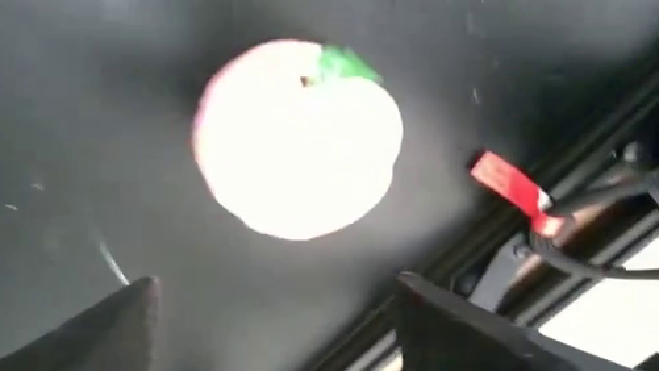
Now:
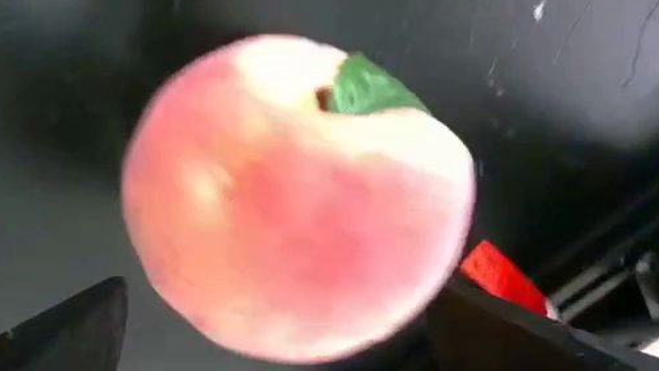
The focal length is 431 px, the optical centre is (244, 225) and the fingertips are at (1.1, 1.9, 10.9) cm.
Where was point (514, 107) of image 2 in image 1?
[496, 43]
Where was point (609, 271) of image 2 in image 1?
[604, 164]
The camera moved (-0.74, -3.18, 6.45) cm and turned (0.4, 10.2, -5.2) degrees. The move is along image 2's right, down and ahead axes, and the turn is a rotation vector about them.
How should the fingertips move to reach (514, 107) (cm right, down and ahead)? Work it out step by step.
Same point in image 1: (496, 43)
Lens distortion: small
With the camera's turn undone = (496, 43) rotated by (-0.4, -10.2, 5.2) degrees = (415, 80)
Disparity in x = 415 - 514 = -99 px
Pixels from centre = 415 - 244 = 171 px
Depth = (focal length * move right - pixels from centre * move ahead) / disparity = (431 * (-0.74) - 171 * 6.45) / (-99) = (-318.94 - 1102.95) / (-99) = -1421.89 / (-99) = 14.4 cm
Right of the camera ~ 9.2 cm
Down from the camera ~ -4.0 cm
Offset = (right, down, depth) - fingertips = (9.2, -4.0, 14.4) - (1.1, 1.9, 10.9) = (8.1, -5.9, 3.5) cm
Between the fingers? no
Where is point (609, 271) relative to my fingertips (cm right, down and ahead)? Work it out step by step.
Same point in image 1: (604, 164)
Lens distortion: small
With the camera's turn undone = (604, 164) rotated by (-0.4, -10.2, 5.2) degrees = (493, 200)
Disparity in x = 493 - 609 = -116 px
Pixels from centre = 493 - 244 = 249 px
Depth = (focal length * move right - pixels from centre * move ahead) / disparity = (431 * (-0.74) - 249 * 6.45) / (-116) = (-318.94 - 1606.05) / (-116) = -1924.99 / (-116) = 16.6 cm
Right of the camera ~ 14.3 cm
Down from the camera ~ 1.8 cm
Offset = (right, down, depth) - fingertips = (14.3, 1.8, 16.6) - (1.1, 1.9, 10.9) = (13.2, -0.1, 5.7) cm
Between the fingers? no
